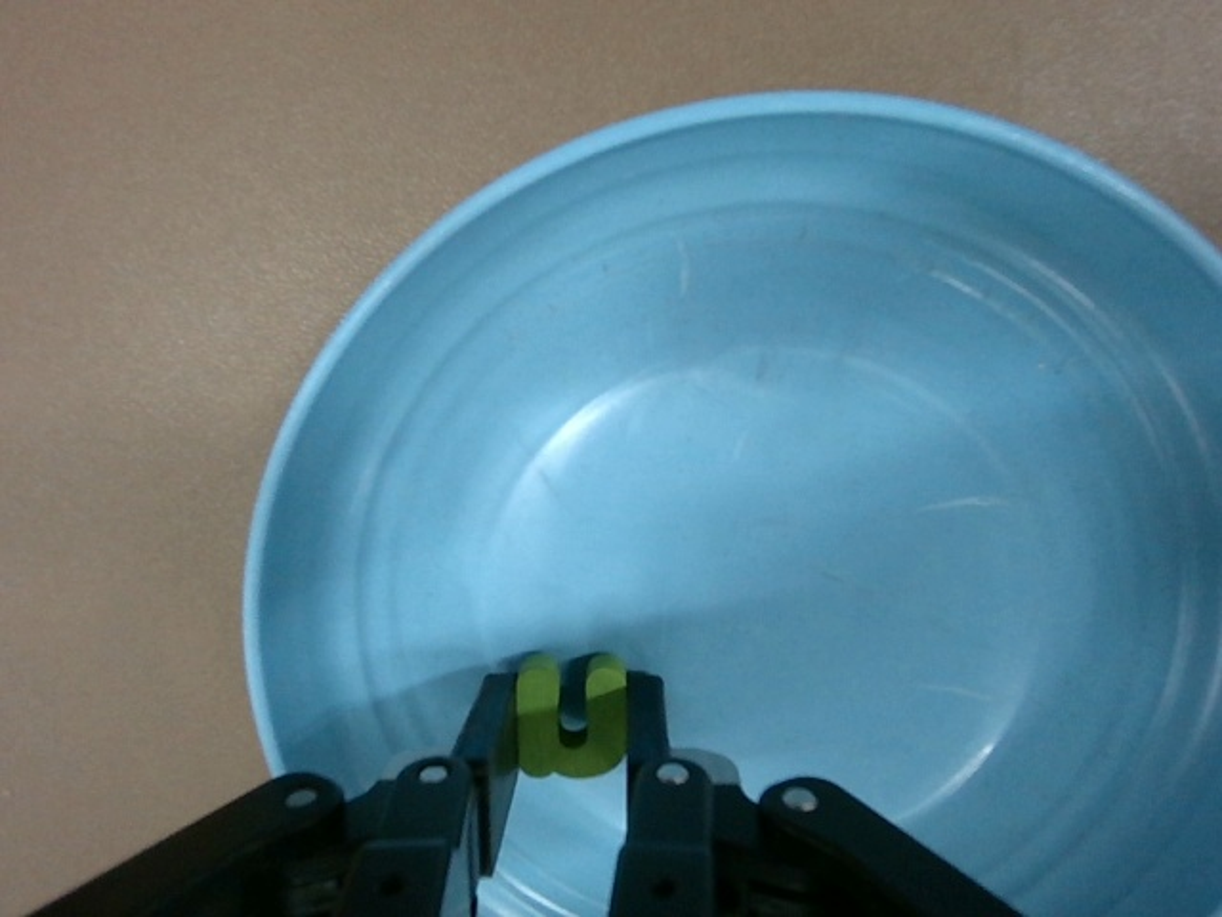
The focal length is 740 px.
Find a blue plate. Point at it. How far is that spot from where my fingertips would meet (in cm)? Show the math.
Where the fingertips would meet: at (570, 746), depth ≈ 16.4 cm
Blue plate: at (808, 402), depth ≈ 14.7 cm
Forward = object depth - fingertip depth = 14.7 - 16.4 = -1.7 cm
Right of the fingertips ≈ 4.8 cm
Down from the fingertips ≈ -7.5 cm
Total distance = √(forward² + right² + down²) = √((-1.7)² + 4.8² + (-7.5)²) = 9.1 cm
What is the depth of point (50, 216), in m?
0.150
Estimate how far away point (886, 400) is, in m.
0.146
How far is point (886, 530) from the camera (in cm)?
15.1
